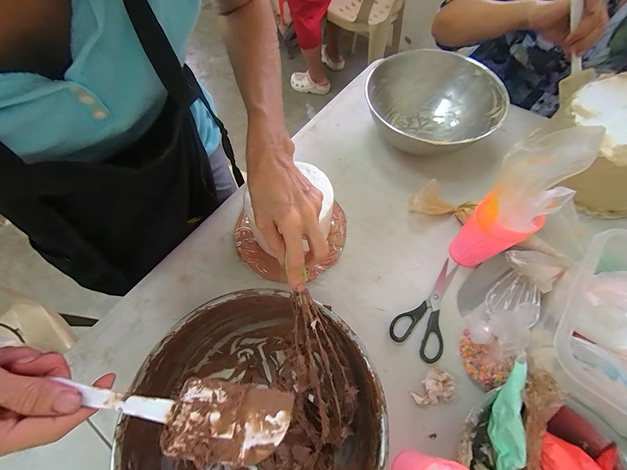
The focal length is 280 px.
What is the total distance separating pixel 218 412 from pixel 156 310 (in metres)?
0.260

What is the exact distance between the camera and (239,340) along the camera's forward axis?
1.226ft

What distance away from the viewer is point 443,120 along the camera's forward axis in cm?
60.2

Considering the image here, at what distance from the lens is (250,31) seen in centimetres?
29.7

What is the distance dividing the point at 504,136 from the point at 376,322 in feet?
1.669

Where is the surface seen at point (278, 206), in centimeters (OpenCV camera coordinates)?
(-3.3, -2.7, 26.7)

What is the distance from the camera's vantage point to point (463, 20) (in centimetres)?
67.9

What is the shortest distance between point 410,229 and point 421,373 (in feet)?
0.749

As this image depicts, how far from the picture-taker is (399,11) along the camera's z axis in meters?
1.695

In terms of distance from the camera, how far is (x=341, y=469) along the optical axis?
300 millimetres

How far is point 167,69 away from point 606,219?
2.295ft

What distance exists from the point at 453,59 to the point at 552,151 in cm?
40.1

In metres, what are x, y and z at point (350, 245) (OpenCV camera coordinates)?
(0.063, 0.018, 0.471)

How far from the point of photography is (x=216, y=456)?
196 millimetres

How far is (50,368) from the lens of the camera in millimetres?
200

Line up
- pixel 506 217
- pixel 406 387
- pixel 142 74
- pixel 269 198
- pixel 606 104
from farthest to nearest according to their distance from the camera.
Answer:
pixel 606 104
pixel 406 387
pixel 506 217
pixel 269 198
pixel 142 74

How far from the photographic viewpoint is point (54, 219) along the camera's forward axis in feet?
1.072

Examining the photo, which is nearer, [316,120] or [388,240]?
[388,240]

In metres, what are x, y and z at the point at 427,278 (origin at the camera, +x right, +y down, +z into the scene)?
(0.182, 0.069, 0.446)

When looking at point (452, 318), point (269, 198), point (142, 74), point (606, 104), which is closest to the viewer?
point (142, 74)

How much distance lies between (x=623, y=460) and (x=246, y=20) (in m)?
0.617

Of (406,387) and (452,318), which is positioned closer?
(406,387)

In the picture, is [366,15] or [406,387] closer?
[406,387]
